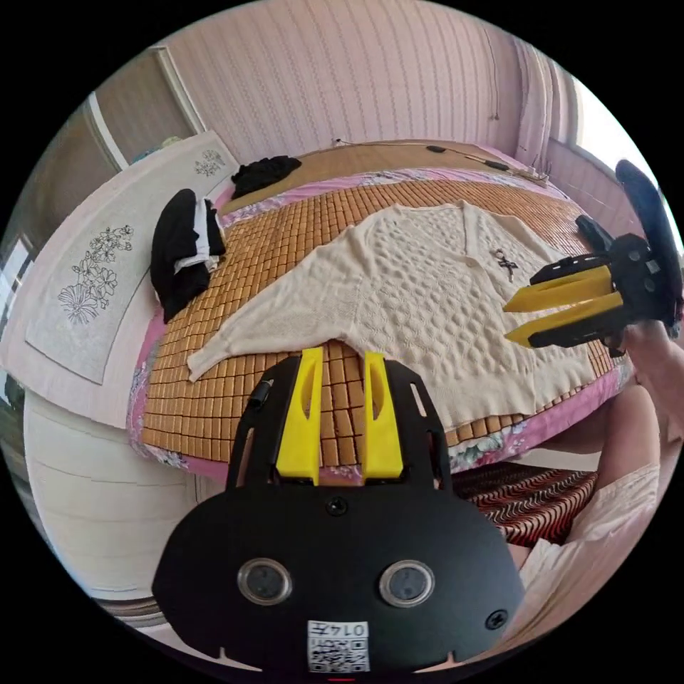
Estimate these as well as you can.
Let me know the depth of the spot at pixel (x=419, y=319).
345 mm, roughly.
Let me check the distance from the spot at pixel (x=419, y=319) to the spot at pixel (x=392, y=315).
Around 49 mm.
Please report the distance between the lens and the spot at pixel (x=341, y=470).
It's roughly 290 mm from the lens.
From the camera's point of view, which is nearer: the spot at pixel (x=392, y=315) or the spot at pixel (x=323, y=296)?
That would be the spot at pixel (x=392, y=315).
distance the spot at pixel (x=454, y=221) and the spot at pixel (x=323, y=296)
Around 479 mm, point to point.
